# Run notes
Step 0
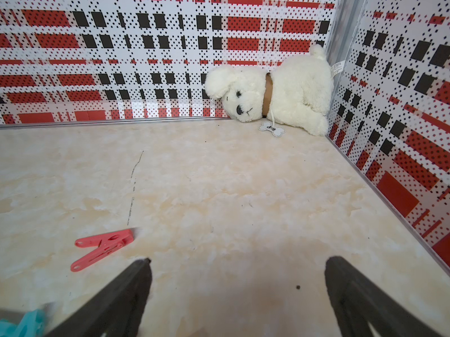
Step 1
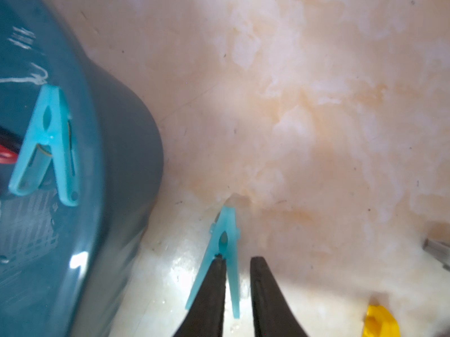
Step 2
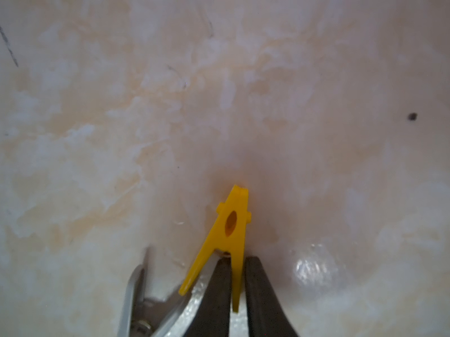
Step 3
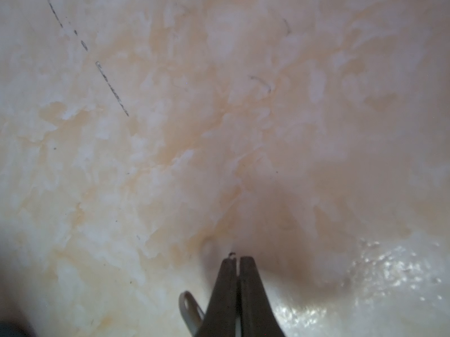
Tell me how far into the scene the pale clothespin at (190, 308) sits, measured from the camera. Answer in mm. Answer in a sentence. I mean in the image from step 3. That's 111 mm.
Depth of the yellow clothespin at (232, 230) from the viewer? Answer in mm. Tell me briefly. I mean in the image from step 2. Close to 93 mm.
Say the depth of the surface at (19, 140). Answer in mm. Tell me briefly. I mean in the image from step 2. Somewhere near 108 mm.
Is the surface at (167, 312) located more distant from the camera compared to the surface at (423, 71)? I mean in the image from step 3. Yes
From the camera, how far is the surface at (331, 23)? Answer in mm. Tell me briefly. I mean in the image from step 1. 99 mm from the camera.
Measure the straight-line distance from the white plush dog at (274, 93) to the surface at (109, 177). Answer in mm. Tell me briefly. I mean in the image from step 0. Approximately 340 mm.
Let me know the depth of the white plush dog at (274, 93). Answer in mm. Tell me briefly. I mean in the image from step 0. About 395 mm from the camera.
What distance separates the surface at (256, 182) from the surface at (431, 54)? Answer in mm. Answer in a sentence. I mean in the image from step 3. The distance is about 90 mm.
